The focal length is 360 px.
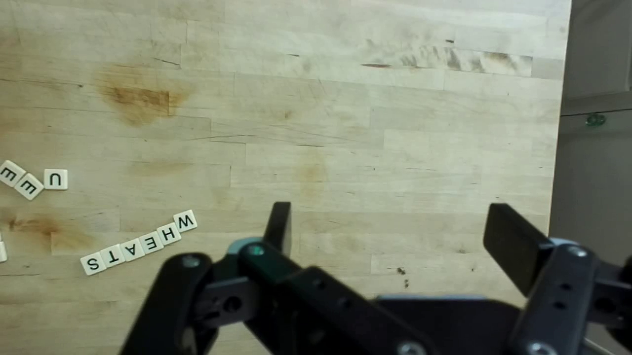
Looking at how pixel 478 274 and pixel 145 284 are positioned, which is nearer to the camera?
pixel 145 284

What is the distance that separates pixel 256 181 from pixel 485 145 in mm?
267

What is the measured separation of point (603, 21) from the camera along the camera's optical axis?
0.797m

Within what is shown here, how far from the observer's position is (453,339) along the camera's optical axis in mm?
82

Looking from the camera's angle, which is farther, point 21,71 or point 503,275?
point 503,275

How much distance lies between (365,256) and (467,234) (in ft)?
0.421

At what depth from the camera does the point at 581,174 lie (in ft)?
2.823

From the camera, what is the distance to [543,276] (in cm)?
9.5

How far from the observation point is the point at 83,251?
351mm

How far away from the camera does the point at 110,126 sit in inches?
13.69

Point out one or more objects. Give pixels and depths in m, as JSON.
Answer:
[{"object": "wooden table", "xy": [297, 79], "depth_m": 0.378}, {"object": "brownish stain", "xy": [139, 93], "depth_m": 0.350}]

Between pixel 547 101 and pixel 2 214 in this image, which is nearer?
pixel 2 214

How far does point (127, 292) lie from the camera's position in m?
0.362

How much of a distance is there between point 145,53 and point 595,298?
380mm

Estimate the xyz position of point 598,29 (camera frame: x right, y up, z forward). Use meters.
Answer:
(0.624, 0.331, 0.807)

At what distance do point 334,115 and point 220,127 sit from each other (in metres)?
0.119

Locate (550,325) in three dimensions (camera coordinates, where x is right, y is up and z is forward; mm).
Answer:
(48, -31, 75)

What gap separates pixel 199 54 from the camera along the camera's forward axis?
358 millimetres
